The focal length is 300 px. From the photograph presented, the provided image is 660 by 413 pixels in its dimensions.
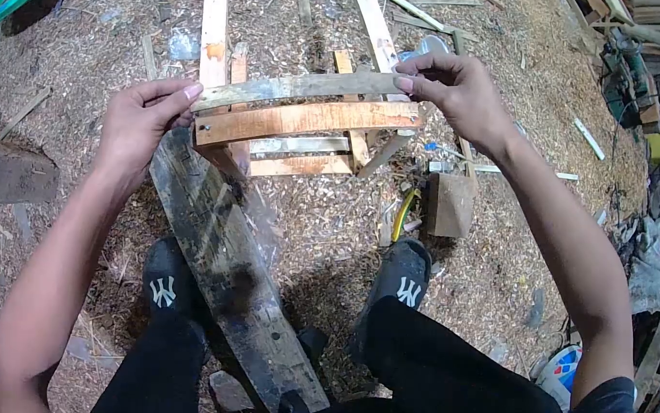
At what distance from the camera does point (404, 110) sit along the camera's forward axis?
0.998ft

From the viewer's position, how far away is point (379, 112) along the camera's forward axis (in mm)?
299

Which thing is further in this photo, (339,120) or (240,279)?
(240,279)

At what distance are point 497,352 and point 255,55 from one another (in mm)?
936

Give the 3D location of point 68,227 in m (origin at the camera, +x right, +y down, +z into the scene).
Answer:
(-0.218, 0.013, 0.177)

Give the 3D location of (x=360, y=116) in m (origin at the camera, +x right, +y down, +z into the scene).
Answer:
(0.033, -0.092, 0.295)

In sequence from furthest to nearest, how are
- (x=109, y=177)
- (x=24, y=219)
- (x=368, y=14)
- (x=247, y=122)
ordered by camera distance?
(x=24, y=219) > (x=368, y=14) > (x=247, y=122) > (x=109, y=177)

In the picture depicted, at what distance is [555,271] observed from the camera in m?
0.252

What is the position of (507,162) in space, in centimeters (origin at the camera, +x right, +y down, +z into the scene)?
(18.2, -4.8, 26.1)

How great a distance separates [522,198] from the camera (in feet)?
0.884

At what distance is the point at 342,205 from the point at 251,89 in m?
0.311

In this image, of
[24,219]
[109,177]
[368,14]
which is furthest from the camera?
[24,219]

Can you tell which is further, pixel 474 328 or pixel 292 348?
pixel 474 328

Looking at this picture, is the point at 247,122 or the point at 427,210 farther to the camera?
the point at 427,210

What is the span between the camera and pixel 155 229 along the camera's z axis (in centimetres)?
49.3

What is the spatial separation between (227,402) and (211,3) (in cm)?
70.4

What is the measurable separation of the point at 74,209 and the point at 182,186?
25.9 centimetres

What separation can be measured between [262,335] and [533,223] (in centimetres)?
45.0

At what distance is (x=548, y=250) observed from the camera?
0.826 feet

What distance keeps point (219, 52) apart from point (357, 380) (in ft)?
2.110

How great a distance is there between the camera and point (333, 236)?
55.6 centimetres

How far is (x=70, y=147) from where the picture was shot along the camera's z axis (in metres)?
0.397

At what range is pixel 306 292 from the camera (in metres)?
0.549
